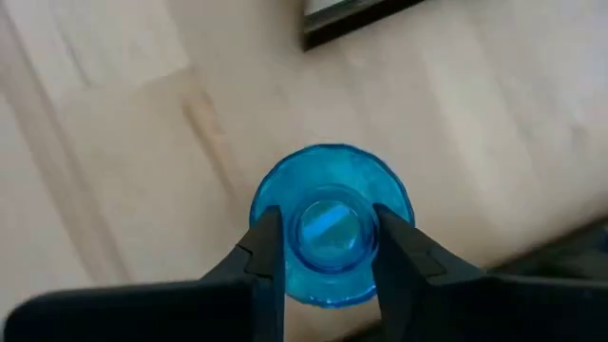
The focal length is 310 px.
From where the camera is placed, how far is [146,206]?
206 mm

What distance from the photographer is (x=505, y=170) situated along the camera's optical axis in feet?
0.689

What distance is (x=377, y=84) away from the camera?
20.7 centimetres

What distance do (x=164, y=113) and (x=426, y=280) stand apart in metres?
0.196

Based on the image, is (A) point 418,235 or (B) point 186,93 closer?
(A) point 418,235

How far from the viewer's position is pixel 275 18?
206mm

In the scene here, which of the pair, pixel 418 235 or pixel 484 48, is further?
pixel 484 48

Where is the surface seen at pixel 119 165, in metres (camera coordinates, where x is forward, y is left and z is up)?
(0.206, 0.123, 0.002)

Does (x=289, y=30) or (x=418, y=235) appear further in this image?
(x=289, y=30)

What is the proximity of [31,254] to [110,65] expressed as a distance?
0.454ft

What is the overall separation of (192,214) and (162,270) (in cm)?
4.3

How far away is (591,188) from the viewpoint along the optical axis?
0.211 meters

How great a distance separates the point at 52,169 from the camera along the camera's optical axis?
0.675 ft

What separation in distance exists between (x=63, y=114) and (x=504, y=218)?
1.012ft

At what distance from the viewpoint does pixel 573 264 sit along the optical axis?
17.9 cm

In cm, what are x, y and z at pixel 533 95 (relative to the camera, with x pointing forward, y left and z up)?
(21.0, -15.9, 5.0)

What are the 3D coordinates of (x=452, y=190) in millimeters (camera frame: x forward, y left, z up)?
(209, -102, -15)

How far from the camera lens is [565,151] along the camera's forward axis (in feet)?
0.691

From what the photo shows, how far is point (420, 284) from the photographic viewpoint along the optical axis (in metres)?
0.062

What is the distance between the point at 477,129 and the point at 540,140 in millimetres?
45

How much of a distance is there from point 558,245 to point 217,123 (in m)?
0.243
